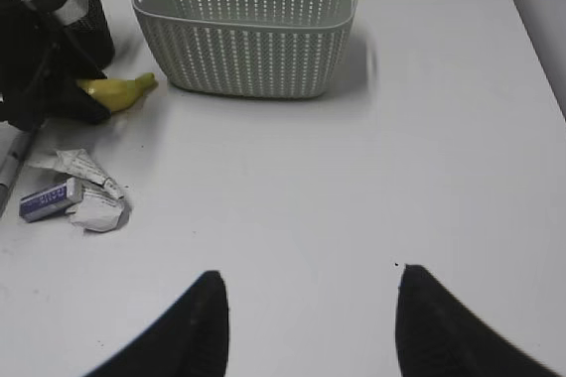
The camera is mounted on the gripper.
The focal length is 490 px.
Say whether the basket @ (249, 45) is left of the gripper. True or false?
true
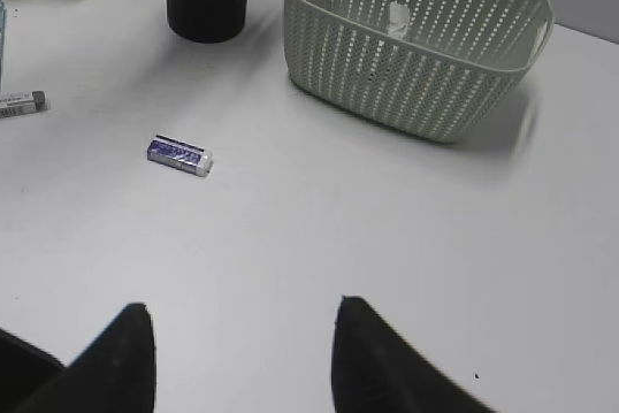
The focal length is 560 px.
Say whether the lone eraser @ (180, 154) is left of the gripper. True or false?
true
